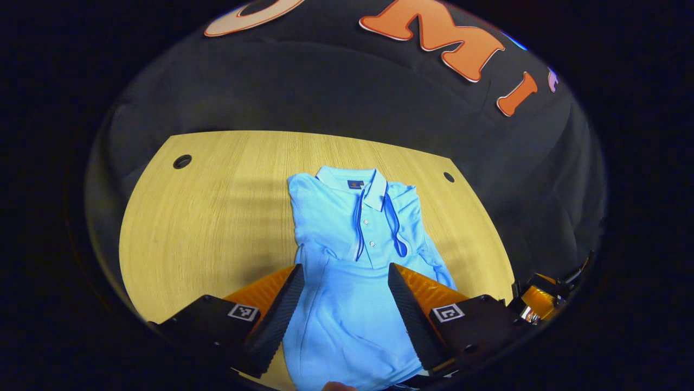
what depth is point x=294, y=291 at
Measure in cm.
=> 11.5
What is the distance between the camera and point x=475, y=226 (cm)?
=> 44.0
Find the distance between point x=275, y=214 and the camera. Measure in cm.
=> 29.1
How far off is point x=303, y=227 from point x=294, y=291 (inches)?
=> 6.7
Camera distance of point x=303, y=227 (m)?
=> 0.280
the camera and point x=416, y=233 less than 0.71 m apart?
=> yes
